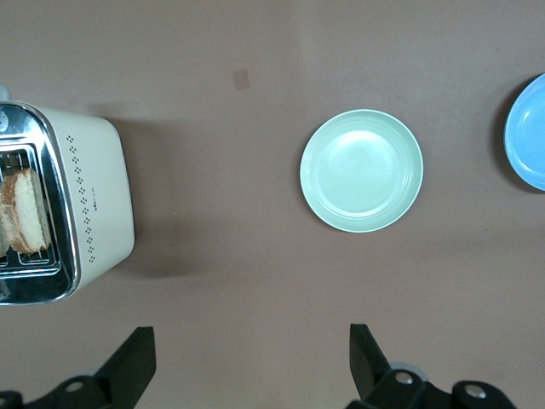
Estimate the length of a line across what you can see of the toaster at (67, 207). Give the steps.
Physical size ≈ 24.1 cm
Opposite edges: (67, 112), (67, 296)
Apparent size = 296 - 112 = 184 px
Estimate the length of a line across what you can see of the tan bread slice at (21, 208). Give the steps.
Physical size ≈ 9.3 cm
Opposite edges: (14, 174), (30, 252)
Apparent size = √((30 - 14)² + (252 - 174)²) = 80 px
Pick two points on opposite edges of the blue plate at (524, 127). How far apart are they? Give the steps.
Physical size ≈ 14.4 cm
Opposite edges: (524, 89), (524, 181)
Apparent size = 181 - 89 = 92 px
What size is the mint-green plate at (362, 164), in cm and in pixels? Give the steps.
Physical size ≈ 20.0 cm
Opposite edges: (317, 215), (405, 126)
Apparent size = √((405 - 317)² + (215 - 126)²) = 125 px
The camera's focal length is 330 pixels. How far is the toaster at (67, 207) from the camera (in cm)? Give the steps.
Depth = focal length × physical size / apparent size = 330 × 24.1 / 184 = 43.2 cm
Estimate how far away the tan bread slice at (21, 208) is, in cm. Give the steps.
Depth = focal length × physical size / apparent size = 330 × 9.3 / 80 = 38.4 cm
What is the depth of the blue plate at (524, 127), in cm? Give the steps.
Depth = focal length × physical size / apparent size = 330 × 14.4 / 92 = 51.7 cm
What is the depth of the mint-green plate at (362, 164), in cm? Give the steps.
Depth = focal length × physical size / apparent size = 330 × 20.0 / 125 = 52.8 cm
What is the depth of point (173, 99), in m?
0.544
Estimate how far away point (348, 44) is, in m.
0.523
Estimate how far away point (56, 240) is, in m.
0.403
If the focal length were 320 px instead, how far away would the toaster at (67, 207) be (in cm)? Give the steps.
Depth = focal length × physical size / apparent size = 320 × 24.1 / 184 = 41.9 cm
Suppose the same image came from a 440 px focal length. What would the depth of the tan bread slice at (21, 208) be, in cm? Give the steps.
Depth = focal length × physical size / apparent size = 440 × 9.3 / 80 = 51.2 cm
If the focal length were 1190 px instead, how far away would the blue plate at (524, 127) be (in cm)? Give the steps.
Depth = focal length × physical size / apparent size = 1190 × 14.4 / 92 = 186.3 cm
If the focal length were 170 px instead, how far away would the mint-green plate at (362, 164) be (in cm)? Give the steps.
Depth = focal length × physical size / apparent size = 170 × 20.0 / 125 = 27.2 cm
